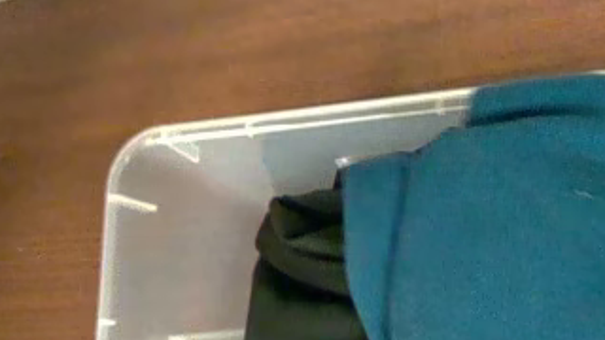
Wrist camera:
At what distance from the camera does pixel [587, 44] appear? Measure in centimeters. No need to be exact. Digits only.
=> 35
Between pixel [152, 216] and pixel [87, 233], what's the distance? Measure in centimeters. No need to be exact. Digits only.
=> 19
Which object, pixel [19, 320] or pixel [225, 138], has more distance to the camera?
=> pixel [19, 320]
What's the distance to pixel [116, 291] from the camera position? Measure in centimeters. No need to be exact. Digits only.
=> 28
